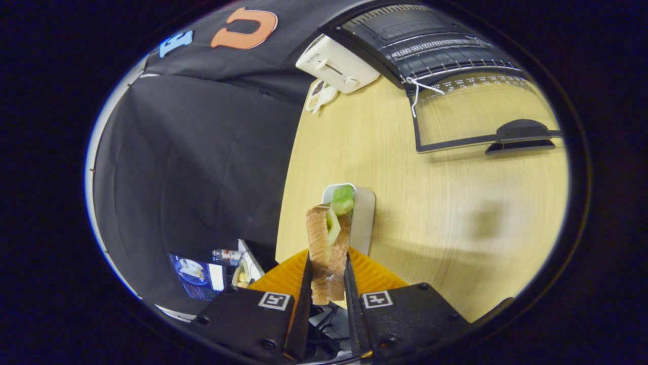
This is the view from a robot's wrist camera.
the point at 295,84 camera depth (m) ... 0.59
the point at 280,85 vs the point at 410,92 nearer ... point at 410,92
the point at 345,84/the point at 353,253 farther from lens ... point at 345,84
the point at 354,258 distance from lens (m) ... 0.12
